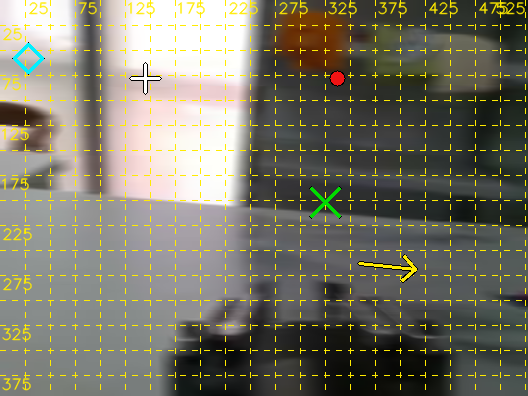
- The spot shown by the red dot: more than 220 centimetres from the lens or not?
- No.
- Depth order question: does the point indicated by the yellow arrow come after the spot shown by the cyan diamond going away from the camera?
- No.
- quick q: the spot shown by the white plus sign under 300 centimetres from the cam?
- Yes.
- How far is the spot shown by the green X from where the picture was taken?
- About 147 centimetres.
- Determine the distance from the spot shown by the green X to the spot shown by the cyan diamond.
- About 141 centimetres.
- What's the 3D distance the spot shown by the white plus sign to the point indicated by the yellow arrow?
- About 147 centimetres.
